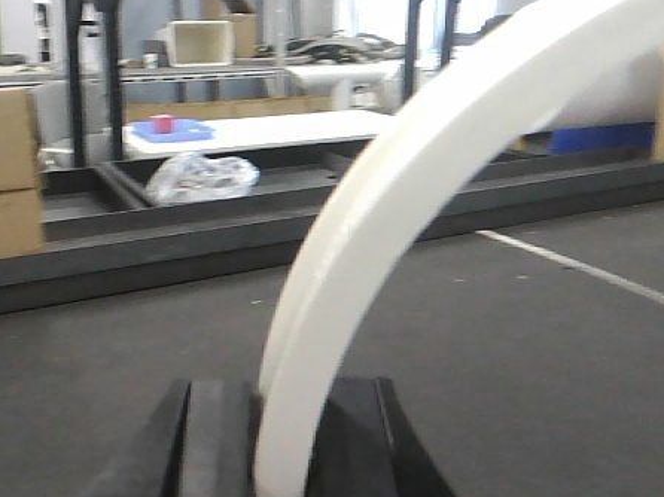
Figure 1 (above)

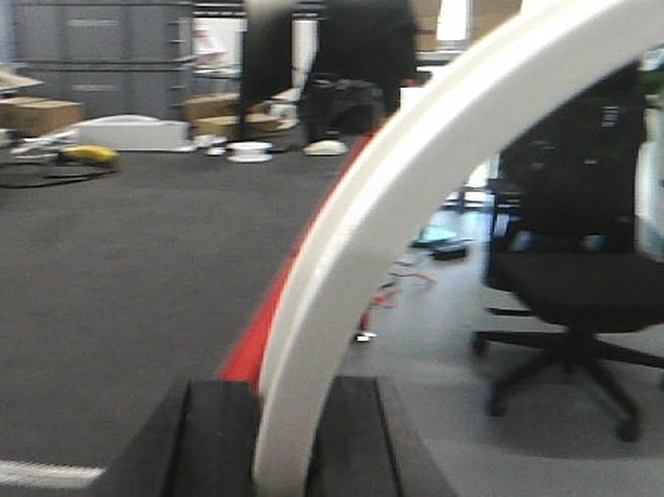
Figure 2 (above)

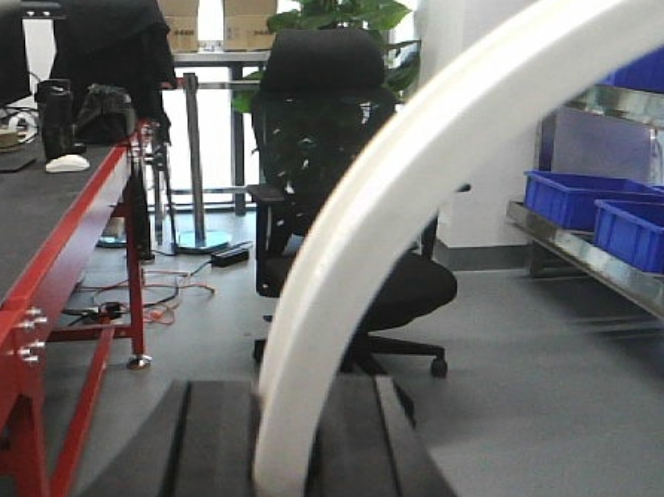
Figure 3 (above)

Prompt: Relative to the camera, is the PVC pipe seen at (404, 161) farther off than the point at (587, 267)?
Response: No

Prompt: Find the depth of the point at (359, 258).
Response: 8 cm

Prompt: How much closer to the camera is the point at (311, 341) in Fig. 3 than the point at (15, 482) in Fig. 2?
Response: 47 cm

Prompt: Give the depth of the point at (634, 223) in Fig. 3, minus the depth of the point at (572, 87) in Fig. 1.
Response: 225 cm

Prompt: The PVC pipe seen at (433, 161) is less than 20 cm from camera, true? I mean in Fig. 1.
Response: Yes

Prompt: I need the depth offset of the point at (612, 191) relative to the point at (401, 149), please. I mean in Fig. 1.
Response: 135 cm

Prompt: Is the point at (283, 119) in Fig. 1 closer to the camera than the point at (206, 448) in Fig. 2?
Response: No

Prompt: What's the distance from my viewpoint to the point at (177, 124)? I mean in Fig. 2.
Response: 204 cm

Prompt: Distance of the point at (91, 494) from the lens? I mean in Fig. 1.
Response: 9 cm

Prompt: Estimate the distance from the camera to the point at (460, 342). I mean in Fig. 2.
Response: 256 cm

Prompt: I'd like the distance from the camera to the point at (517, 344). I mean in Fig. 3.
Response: 258 cm

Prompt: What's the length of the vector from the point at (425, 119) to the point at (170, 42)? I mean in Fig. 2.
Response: 239 cm

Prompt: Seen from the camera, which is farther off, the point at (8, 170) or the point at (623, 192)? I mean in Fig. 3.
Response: The point at (623, 192)

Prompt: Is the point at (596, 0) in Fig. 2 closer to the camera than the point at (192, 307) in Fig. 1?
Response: Yes

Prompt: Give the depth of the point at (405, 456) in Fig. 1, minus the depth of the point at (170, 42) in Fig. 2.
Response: -223 cm

